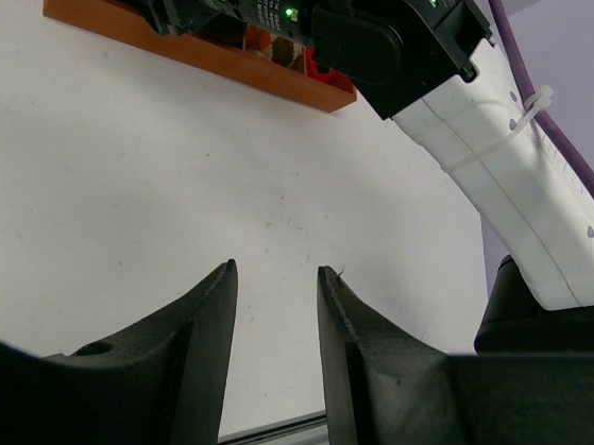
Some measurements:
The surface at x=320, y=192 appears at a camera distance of 0.534 meters.
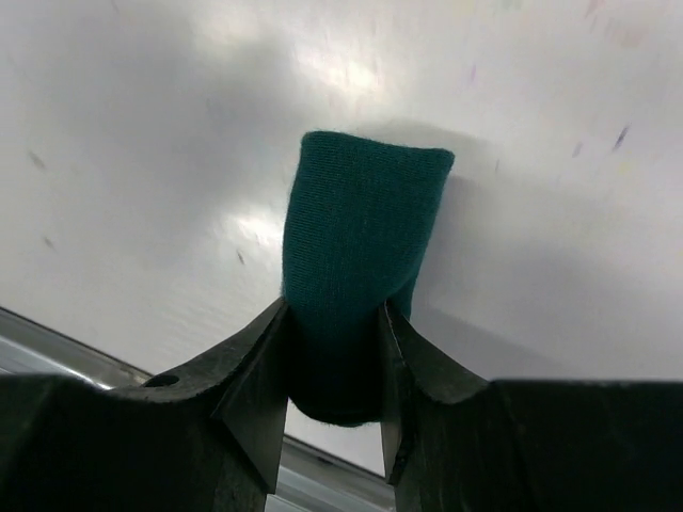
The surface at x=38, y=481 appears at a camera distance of 0.035 meters.
